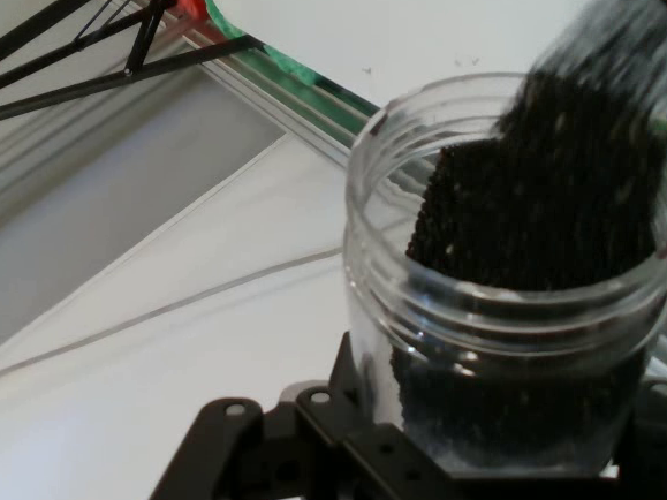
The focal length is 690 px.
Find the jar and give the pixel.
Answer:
[507,297]

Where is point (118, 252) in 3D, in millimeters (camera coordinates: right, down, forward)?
(-285, 4, 926)

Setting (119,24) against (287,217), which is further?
(119,24)

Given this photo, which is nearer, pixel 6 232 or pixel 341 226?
pixel 341 226

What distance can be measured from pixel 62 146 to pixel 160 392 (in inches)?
19.99

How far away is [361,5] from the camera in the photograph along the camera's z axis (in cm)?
51.9

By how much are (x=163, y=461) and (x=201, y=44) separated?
25.41 inches

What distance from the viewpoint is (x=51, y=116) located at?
107.6 cm

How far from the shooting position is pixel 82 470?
0.724 m

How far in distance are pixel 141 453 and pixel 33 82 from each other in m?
0.619

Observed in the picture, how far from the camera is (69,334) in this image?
2.812 feet

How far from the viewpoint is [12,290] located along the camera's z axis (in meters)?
0.942

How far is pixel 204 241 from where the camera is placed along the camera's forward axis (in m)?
0.887

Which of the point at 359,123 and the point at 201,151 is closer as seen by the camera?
the point at 359,123

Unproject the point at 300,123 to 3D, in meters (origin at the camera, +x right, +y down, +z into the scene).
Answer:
(-0.043, -0.161, 0.887)

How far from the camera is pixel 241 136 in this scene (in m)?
0.998

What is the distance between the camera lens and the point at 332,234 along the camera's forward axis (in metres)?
0.822

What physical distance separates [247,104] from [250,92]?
71 millimetres
